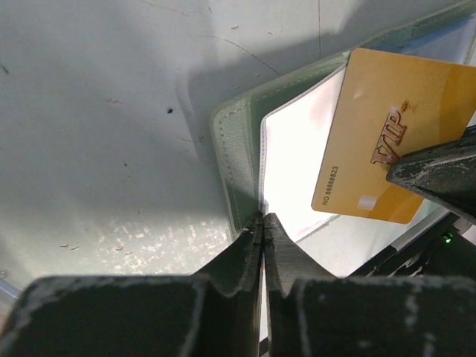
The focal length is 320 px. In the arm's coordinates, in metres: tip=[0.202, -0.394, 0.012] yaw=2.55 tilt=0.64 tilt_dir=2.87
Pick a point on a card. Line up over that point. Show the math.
Card: pixel (410, 97)
Going straight down, the gripper lands at: (256, 214)
Error right in the picture ≈ 0.059 m
Error up in the picture ≈ 0.053 m
Picture right, in the arm's axes = (cos(yaw), sin(yaw)) = (cos(2.55), sin(2.55)) = (-0.830, 0.558)
Picture up, in the arm's axes = (-sin(yaw), cos(yaw)) = (-0.558, -0.830)
Move = error right × picture right + error up × picture up = 0.059 × (-0.830, 0.558) + 0.053 × (-0.558, -0.830) = (-0.079, -0.011) m
Target = tip + move = (0.202, -0.394) + (-0.079, -0.011) = (0.123, -0.405) m
Length of the move = √((-0.079)² + (-0.011)²) = 0.080 m
Lined up before moving (within 0.02 m)? 0.080 ≥ 0.02, so no
